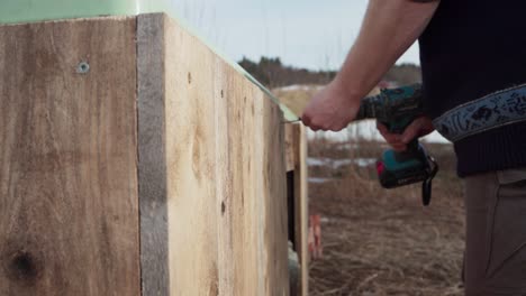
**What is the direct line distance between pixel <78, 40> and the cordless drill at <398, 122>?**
Straight line: 0.86 m.

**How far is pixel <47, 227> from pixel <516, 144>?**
~0.71 m

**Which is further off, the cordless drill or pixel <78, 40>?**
The cordless drill is deeper.

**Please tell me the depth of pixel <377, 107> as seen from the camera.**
About 1.87 m from the camera.

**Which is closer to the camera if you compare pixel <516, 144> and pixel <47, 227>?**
Pretty sure it's pixel <47, 227>.

